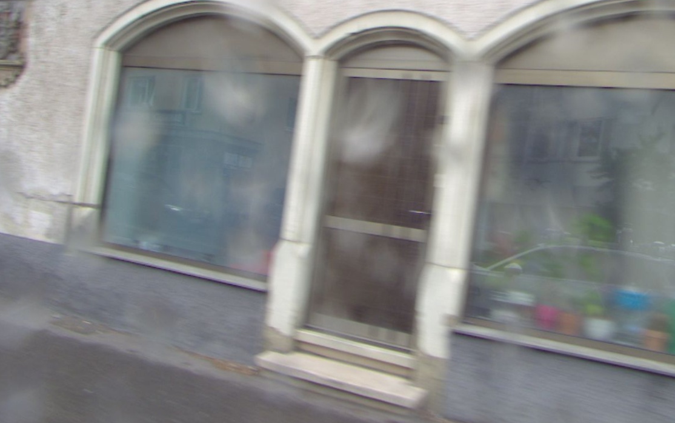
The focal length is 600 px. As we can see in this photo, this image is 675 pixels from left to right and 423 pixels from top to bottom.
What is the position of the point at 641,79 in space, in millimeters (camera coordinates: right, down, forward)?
(1966, -821, 3669)

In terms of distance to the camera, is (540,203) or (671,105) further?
(540,203)

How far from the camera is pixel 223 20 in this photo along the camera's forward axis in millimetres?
5293

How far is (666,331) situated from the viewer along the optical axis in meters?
3.56

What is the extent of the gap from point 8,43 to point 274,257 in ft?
12.3

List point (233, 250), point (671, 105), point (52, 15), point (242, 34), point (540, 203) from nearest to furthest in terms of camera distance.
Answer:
point (671, 105) < point (540, 203) < point (242, 34) < point (233, 250) < point (52, 15)

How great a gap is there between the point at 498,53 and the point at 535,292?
1.65 metres

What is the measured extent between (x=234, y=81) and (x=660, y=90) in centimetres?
375

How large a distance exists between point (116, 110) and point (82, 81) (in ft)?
1.28

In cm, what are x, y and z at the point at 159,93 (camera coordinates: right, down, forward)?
(-176, -114, 623)

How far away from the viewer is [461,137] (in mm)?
4059

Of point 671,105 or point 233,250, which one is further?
point 233,250

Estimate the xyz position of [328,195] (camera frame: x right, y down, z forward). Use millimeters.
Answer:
(-63, -119, 4723)

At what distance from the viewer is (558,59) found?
12.8ft

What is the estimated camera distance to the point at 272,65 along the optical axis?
501 centimetres

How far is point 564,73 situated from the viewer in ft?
12.7

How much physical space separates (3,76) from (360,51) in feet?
12.7

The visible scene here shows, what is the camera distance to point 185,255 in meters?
5.89

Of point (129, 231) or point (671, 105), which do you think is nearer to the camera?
point (671, 105)

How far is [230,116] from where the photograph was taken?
5.74 metres

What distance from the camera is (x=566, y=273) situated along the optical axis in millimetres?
4151

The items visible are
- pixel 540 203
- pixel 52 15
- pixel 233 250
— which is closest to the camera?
pixel 540 203

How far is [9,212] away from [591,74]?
18.0 feet
